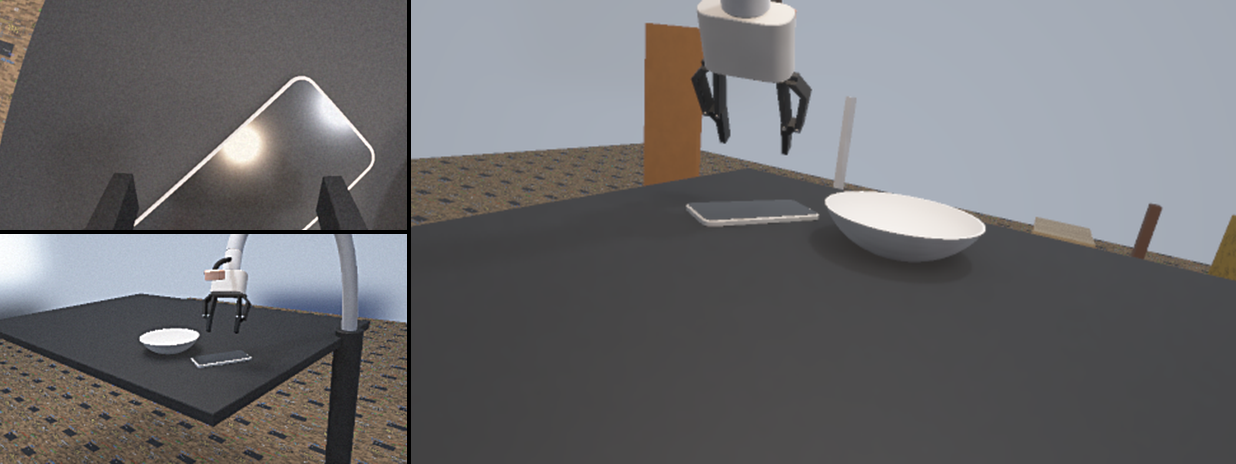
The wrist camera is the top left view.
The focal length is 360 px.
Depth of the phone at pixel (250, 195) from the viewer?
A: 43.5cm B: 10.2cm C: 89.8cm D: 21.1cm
D: 21.1cm
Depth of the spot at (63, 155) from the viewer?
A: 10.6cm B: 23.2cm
B: 23.2cm
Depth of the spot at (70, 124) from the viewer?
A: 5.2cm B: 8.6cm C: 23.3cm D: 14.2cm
C: 23.3cm
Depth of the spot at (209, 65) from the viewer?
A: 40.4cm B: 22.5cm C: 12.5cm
B: 22.5cm
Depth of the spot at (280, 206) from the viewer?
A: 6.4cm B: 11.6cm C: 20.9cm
C: 20.9cm
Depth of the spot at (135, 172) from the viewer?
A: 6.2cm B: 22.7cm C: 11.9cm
B: 22.7cm
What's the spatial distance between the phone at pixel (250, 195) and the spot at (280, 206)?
2.0cm
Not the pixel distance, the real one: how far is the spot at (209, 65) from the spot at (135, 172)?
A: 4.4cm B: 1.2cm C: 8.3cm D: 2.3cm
C: 8.3cm
